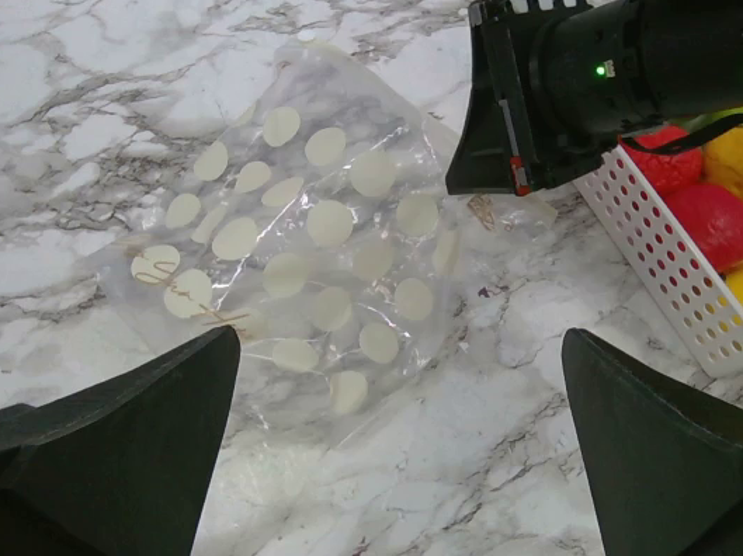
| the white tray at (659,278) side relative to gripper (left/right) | right |
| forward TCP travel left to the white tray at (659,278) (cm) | 17.9 |
